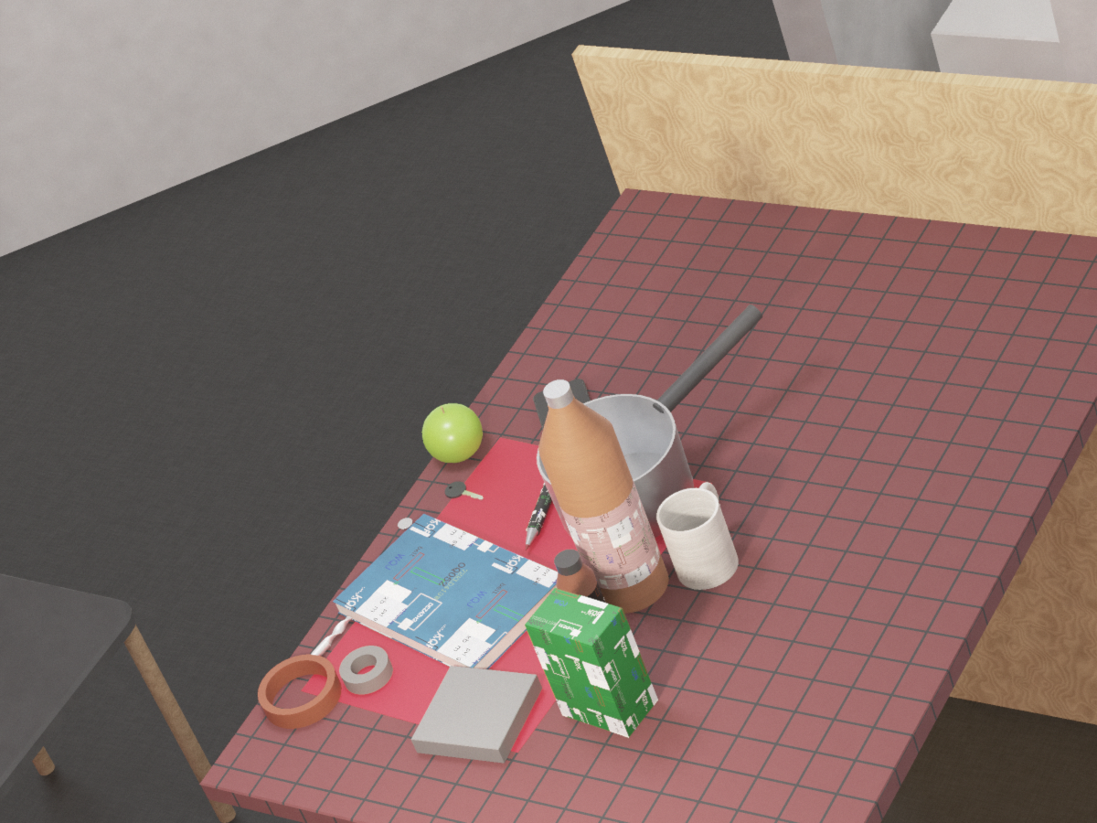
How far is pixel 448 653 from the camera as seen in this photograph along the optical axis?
361.5 cm

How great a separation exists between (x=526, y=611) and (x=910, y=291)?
66.3cm

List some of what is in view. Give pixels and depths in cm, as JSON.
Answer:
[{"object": "box", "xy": [476, 714], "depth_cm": 352.1}, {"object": "marker", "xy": [537, 516], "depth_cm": 375.5}]

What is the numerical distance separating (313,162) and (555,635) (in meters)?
2.978

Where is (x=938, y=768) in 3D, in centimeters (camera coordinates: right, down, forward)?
(56.9, 52.1, 457.6)

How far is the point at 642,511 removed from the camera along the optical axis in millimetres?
3557

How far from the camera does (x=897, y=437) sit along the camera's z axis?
369.9cm

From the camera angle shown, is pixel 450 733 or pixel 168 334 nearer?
pixel 450 733

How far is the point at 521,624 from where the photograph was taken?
142.87 inches

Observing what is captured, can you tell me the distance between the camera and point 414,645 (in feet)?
12.012

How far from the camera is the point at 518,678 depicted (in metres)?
3.544

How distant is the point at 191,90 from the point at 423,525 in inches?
102.17

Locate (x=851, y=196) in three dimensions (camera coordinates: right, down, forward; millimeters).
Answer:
(389, -276, 4028)

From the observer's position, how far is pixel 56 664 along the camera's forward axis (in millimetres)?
4602

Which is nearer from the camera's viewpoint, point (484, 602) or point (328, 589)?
point (484, 602)

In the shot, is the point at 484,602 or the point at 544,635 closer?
the point at 544,635

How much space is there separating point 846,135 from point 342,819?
1.104 m

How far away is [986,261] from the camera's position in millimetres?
3894
